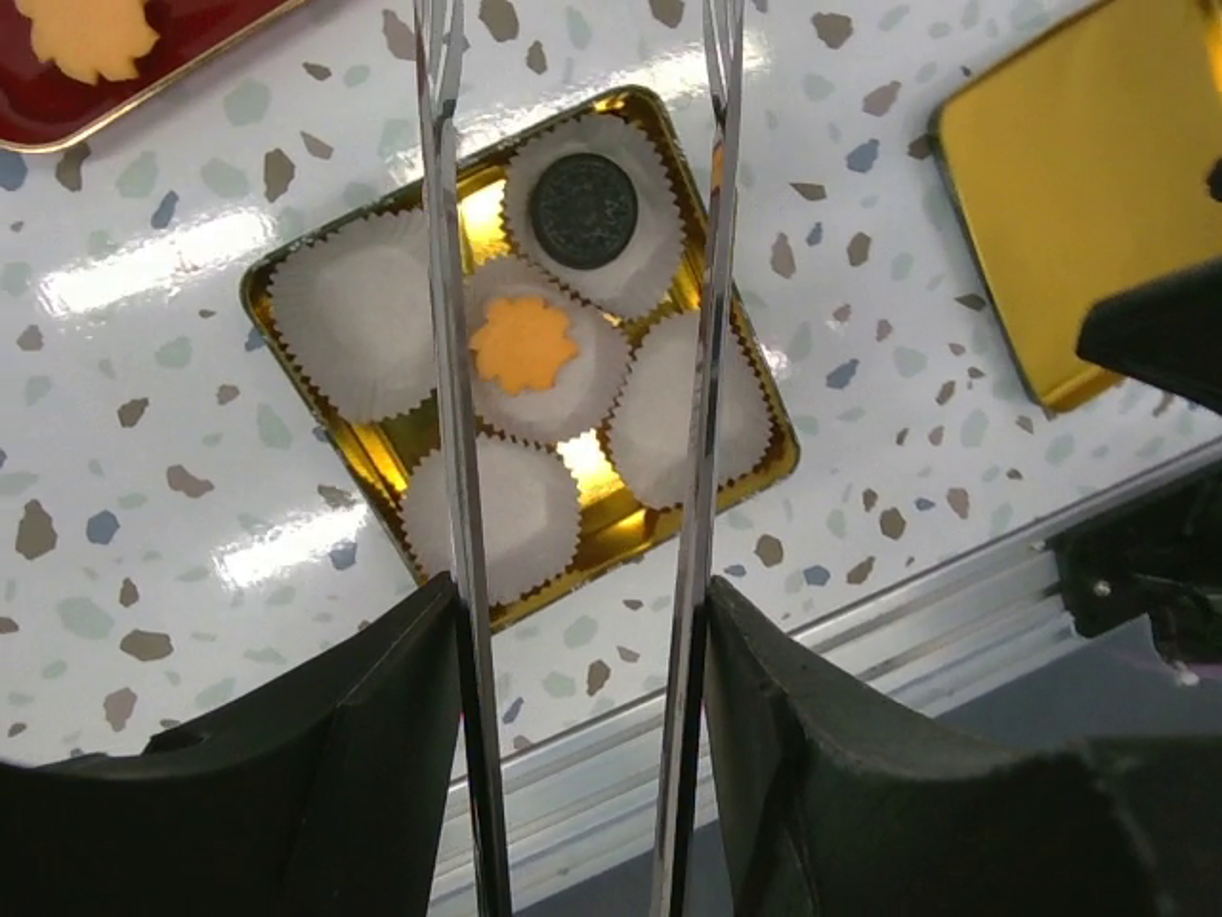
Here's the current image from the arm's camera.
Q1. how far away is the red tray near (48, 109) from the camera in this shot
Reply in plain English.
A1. Roughly 0.274m.

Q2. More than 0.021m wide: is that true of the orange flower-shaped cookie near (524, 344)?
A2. yes

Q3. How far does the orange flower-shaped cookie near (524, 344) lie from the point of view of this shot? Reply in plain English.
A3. 0.315m, roughly.

